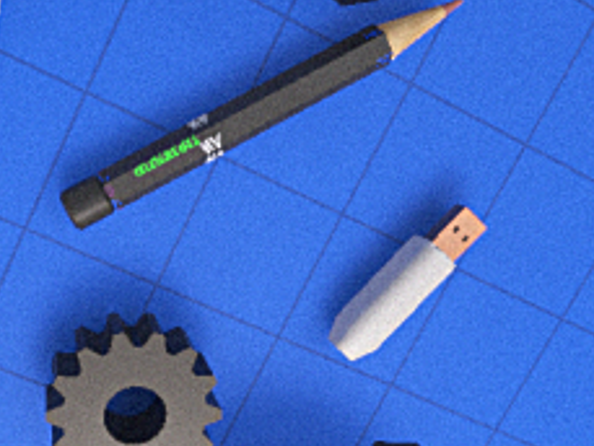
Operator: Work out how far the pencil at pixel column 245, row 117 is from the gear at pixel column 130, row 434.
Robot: About 82 mm.
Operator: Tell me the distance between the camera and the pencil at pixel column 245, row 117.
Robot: 183 mm or so.
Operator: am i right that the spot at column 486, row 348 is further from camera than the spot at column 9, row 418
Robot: Yes.
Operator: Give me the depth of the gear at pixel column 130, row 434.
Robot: 189 mm.
